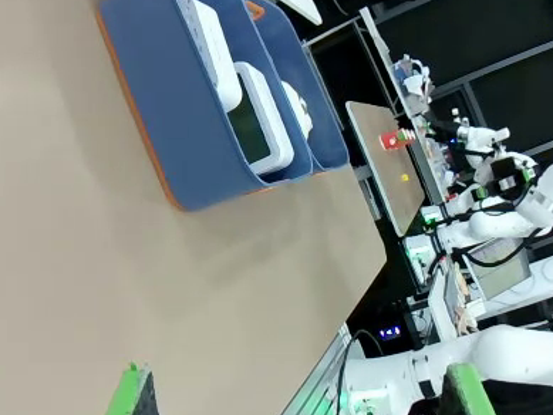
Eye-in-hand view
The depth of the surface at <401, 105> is 327.4 centimetres.
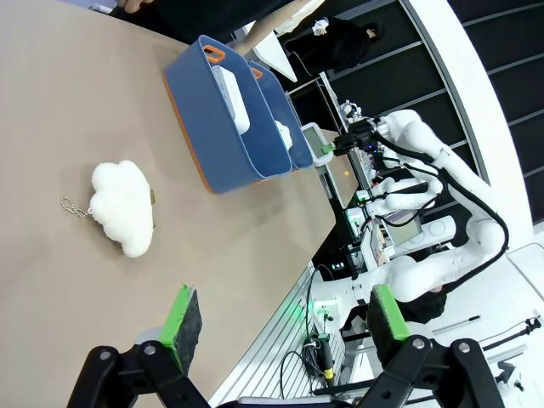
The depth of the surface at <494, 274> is 287.3 centimetres.
